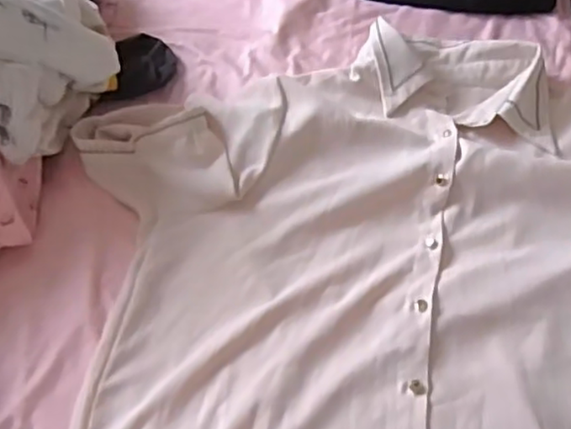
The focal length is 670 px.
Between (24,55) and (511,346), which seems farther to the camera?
(24,55)

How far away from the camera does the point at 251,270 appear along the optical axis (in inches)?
24.84

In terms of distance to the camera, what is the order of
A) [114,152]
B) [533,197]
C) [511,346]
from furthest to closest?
[114,152], [533,197], [511,346]

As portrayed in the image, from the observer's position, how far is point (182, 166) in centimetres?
68.9

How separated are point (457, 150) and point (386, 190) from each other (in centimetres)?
9.0

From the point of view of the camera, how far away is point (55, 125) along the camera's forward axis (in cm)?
71.2

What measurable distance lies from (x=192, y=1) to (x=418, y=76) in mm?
339

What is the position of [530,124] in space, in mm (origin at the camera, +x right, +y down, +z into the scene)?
(270, -99, 704)

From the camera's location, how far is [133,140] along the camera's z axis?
0.724 m

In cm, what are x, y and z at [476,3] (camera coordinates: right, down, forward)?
(25.5, -28.1, 84.5)

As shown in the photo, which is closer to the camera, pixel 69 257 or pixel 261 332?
pixel 261 332

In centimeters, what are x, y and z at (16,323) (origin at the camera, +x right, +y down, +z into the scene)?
(-24.2, 9.6, 64.9)

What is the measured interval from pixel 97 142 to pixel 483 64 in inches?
17.46

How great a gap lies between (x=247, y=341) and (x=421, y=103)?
33.3 centimetres

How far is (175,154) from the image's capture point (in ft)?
2.291

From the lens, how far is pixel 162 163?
2.287ft

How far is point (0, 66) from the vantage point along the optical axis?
25.14 inches

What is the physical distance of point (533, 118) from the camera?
709 mm

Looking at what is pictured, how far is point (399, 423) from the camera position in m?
0.543

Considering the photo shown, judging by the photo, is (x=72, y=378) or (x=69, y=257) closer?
(x=72, y=378)

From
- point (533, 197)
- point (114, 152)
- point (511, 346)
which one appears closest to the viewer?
point (511, 346)

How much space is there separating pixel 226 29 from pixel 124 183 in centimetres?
25.5

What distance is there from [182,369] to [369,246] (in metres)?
0.204
